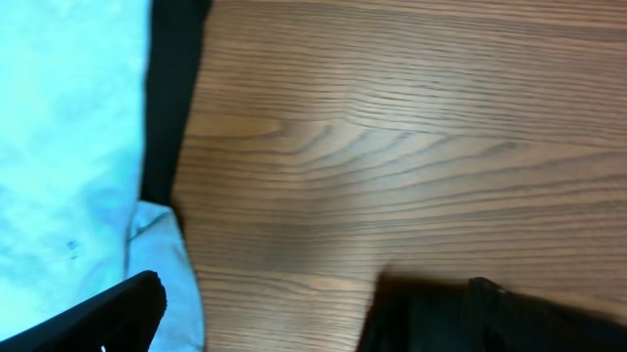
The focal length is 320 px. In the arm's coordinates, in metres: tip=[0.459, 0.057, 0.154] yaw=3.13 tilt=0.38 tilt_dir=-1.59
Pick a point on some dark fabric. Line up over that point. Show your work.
Dark fabric: at (179, 15)
Where the gripper would land: (312, 203)
Offset right in the image: about -0.095 m
Offset up in the image: about 0.135 m
Image right, in the arm's axes = (cos(yaw), sin(yaw)) = (cos(3.13), sin(3.13)) = (-1.000, 0.012)
Image up, in the arm's axes = (-sin(yaw), cos(yaw)) = (-0.012, -1.000)
Move = offset right * image right + offset up * image up = -0.095 * (-1.000, 0.012) + 0.135 * (-0.012, -1.000) = (0.093, -0.136) m
Target = tip + move = (0.459, 0.057) + (0.093, -0.136) = (0.552, -0.079) m
Distance to move = sqrt(0.093^2 + (-0.136)^2) = 0.165 m
Lined up before the move (within 0.02 m)? 0.165 >= 0.02, so no
